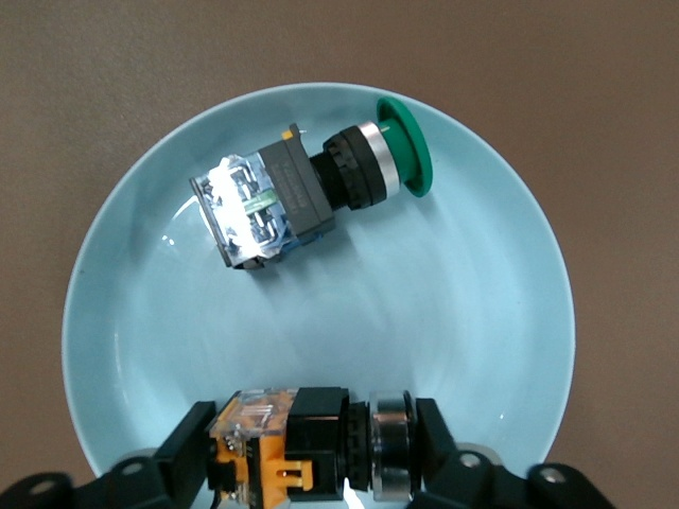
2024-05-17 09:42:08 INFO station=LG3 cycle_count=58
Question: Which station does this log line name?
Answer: The log line names station LG3.

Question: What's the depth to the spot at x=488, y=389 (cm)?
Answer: Close to 16.8 cm.

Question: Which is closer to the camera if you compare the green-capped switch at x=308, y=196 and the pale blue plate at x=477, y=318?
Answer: The green-capped switch is nearer.

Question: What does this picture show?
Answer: It shows a robot gripper's black fingers around an orange and black switch, over a light blue plate that also holds a green-capped push-button switch.

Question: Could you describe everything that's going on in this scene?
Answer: A pale blue plate sits on a plain brown surface, with a green-capped push-button switch lying on it. At the bottom edge, two black gripper fingers are on either side of a second switch with an orange and black body, a clear cover and a silver ring.

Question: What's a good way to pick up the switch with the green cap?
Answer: Gently, by its solid grey body.

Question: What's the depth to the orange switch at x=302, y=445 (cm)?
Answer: About 12.8 cm.

